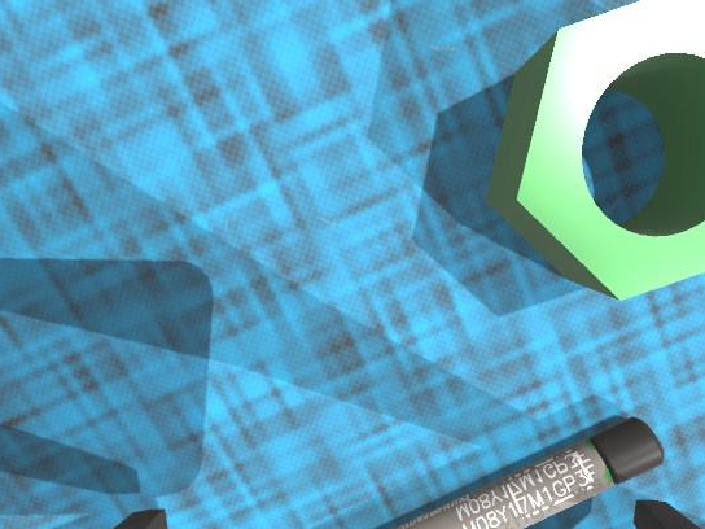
1. To point the jaws dead-on at the nut @ (703, 118), how much should they move horizontally and vertically in the tool frame?
Right 4.8 cm, then up 7.1 cm
2. Which direction along each gripper axis, and how far, to get the fingertips on the pen @ (455, 528)?
Right 1.0 cm, then down 0.3 cm, then forward 0.1 cm
3. Tell me if point (495, 464) is further right than the fingers.
Yes
4. How far up or down in the gripper frame must the TCP shift to be aligned with point (495, 464)?
Up 0.4 cm
5. How far must you still advance to be level with point (495, 464)?
1.0 cm
